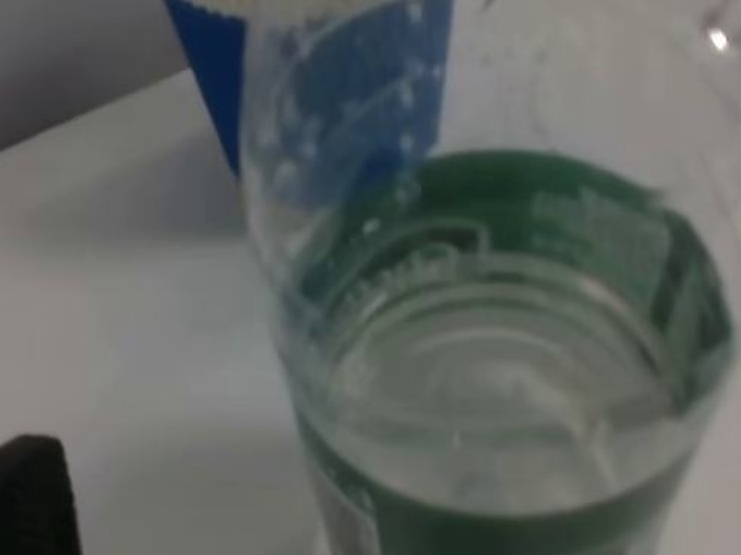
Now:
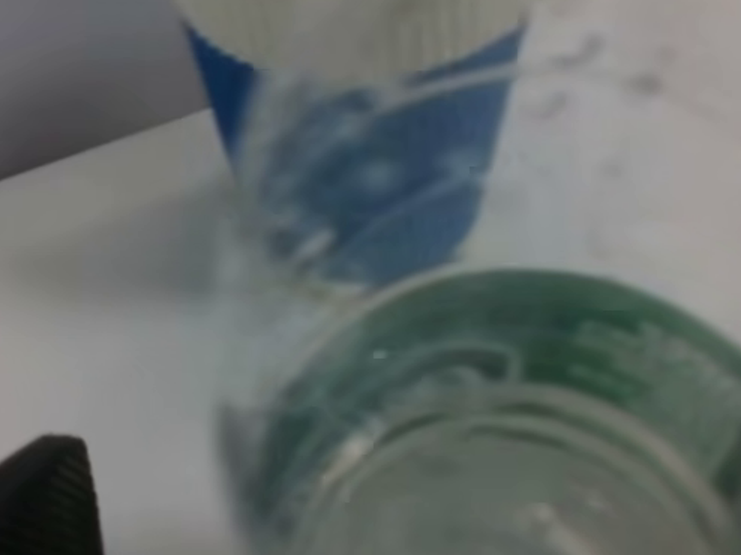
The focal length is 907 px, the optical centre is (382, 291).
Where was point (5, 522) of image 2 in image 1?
on the gripper
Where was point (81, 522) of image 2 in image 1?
on the gripper
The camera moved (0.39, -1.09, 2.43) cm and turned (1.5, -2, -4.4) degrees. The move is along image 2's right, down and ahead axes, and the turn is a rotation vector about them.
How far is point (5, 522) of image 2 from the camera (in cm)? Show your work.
Same point in image 1: it moves with the camera, so can't triangulate
Estimated depth ≈ 10.3 cm
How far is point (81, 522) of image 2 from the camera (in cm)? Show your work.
Same point in image 1: it moves with the camera, so can't triangulate
Estimated depth ≈ 12.4 cm
